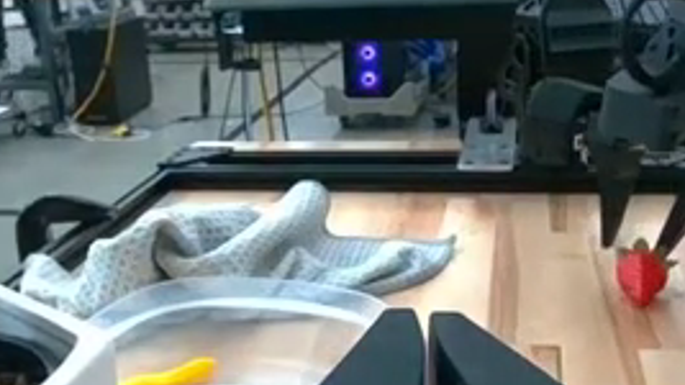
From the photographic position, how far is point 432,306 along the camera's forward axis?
586 mm

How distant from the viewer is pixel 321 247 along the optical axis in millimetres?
663

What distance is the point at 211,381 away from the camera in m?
0.495

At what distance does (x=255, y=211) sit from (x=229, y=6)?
728 mm

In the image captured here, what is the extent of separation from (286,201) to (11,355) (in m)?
0.397

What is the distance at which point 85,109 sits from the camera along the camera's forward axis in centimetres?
487.2

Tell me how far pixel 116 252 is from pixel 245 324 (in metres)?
0.103

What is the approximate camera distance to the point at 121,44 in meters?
4.919

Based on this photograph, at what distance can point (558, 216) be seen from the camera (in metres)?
0.738

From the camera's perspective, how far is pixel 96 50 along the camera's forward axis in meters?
4.900

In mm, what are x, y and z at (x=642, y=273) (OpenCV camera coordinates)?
(205, 55, 564)

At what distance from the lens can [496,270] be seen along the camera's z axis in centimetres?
63.7

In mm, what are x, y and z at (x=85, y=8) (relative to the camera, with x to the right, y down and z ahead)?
(-1538, -1098, 4995)

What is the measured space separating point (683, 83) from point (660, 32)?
0.110 ft

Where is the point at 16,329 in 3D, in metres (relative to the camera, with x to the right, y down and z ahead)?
(-0.109, 0.046, 0.279)

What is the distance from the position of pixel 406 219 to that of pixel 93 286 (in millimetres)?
298

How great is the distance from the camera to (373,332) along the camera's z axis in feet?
0.323
